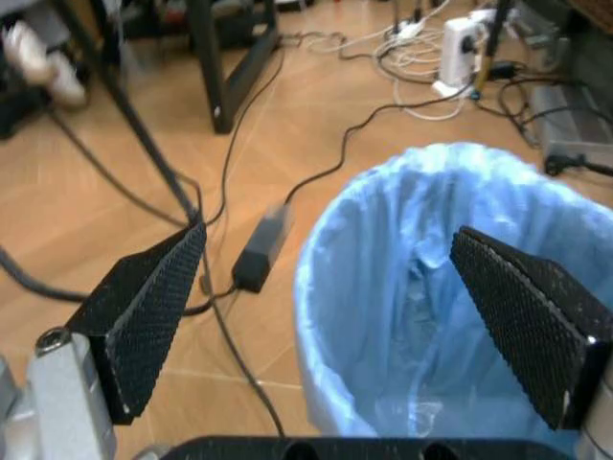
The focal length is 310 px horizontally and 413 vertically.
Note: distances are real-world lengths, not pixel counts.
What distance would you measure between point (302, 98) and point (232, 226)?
0.550 metres

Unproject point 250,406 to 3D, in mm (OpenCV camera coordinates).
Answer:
(-77, 186, 434)

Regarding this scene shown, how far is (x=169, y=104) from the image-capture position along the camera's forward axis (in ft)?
3.957

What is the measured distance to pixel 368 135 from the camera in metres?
0.868

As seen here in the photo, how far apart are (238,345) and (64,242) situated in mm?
519

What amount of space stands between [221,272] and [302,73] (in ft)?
2.806

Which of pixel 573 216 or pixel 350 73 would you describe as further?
pixel 350 73

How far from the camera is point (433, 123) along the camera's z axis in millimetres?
870

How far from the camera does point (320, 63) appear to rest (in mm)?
1301

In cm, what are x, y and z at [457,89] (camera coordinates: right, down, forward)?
(46.4, -32.2, 94.1)

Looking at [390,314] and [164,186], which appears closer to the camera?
[390,314]

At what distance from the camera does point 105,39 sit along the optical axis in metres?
1.614

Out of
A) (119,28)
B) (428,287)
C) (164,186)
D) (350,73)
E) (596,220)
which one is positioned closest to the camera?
(596,220)

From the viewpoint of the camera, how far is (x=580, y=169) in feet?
2.168

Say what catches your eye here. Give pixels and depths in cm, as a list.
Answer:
- trash bin [450,307]: 32.2 cm

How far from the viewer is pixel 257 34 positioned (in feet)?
4.899

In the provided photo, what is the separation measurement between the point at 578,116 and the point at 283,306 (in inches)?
29.58

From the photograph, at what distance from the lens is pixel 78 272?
64.6 cm
